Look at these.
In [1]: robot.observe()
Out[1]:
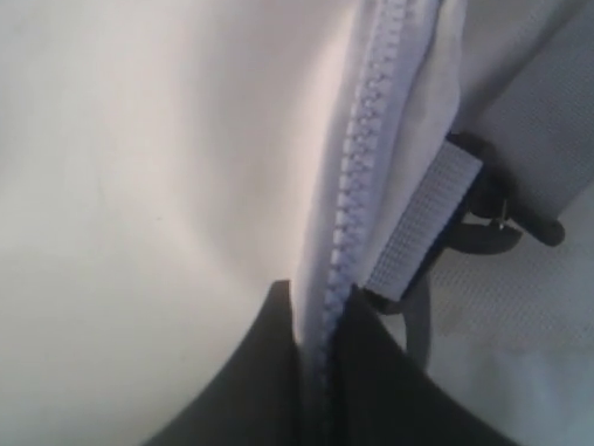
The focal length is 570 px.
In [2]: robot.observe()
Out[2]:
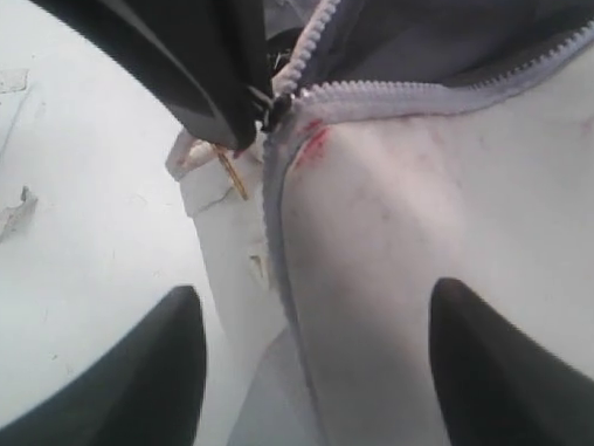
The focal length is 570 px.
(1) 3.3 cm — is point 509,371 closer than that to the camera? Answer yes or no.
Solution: no
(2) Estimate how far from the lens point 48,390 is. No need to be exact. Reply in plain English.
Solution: Point 48,390 sits 33 cm from the camera.
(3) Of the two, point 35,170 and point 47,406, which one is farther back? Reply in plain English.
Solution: Of point 35,170 and point 47,406, the camera is farther from point 35,170.
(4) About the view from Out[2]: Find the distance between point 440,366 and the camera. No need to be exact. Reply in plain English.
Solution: In camera coordinates, point 440,366 has a depth of 11 cm.
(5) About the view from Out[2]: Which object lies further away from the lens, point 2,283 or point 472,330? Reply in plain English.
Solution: From the camera's viewpoint, the farther of point 2,283 and point 472,330 is point 2,283.
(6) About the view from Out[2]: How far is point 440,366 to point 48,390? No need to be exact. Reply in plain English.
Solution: As the crow flies, point 440,366 to point 48,390 is 28 cm.
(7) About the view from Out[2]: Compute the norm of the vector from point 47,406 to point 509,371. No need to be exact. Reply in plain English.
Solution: From point 47,406 to point 509,371 it is 6 cm.
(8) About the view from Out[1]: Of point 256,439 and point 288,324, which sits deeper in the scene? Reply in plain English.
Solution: Out of point 256,439 and point 288,324, the one further from the camera is point 288,324.
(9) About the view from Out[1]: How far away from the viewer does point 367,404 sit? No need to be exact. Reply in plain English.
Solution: Along the camera's viewing axis, point 367,404 is 8 cm out.
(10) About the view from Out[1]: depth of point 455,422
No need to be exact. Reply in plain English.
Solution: Point 455,422 lies at roughly 7 cm from the camera.
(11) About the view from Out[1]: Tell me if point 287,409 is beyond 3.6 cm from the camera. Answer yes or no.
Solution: yes
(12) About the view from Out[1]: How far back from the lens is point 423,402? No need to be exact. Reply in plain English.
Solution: Measured from the camera, point 423,402 is 8 cm away.
